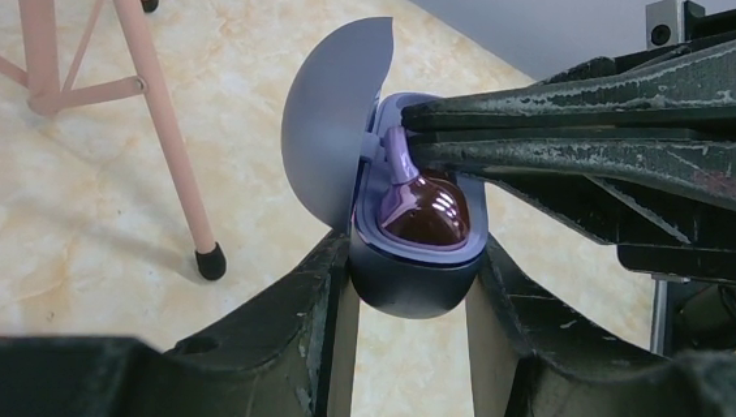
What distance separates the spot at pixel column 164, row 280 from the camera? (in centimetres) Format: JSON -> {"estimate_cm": 41.7}
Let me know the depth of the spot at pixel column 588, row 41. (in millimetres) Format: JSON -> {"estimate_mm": 725}
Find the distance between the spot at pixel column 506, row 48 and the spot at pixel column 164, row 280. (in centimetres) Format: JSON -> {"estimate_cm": 57.3}
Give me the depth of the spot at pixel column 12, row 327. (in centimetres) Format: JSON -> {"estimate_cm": 36.9}
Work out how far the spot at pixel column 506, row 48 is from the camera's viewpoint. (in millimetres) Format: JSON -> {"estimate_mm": 782}
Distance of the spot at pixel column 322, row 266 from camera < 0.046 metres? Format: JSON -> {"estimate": false}
